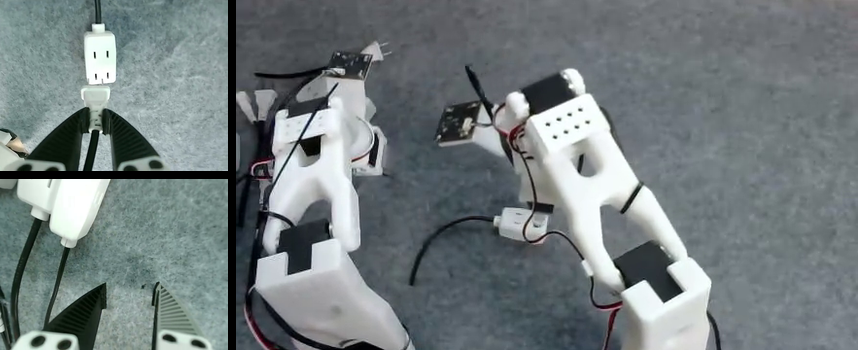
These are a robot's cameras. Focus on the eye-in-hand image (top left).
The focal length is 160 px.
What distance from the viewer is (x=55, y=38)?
0.178 m

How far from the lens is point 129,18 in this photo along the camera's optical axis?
6.77 inches

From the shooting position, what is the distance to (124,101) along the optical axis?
216 mm

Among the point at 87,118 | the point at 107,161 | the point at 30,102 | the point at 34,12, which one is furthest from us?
the point at 107,161

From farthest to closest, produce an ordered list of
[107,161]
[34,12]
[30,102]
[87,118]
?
1. [107,161]
2. [30,102]
3. [34,12]
4. [87,118]

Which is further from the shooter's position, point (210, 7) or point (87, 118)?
point (210, 7)

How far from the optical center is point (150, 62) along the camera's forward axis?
196mm

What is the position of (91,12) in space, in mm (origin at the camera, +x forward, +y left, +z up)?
(167, 21, 74)

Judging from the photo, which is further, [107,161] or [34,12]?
[107,161]

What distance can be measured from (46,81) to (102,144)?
12.5 cm

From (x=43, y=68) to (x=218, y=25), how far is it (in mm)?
209

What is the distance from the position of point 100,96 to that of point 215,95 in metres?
0.177

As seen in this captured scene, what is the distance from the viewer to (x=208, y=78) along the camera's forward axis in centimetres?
21.2

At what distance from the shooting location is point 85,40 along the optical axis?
163mm

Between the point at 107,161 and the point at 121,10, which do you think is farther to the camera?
the point at 107,161

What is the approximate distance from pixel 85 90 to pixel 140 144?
0.065 meters

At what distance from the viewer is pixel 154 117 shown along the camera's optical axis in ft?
0.750

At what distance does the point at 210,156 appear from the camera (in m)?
0.271

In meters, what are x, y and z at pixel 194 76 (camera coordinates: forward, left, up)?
(0.209, -0.106, 0.010)

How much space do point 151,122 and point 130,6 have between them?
154mm

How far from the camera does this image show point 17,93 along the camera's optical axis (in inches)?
8.16

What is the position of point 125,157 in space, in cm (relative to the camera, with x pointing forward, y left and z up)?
(8.3, -0.7, -3.8)
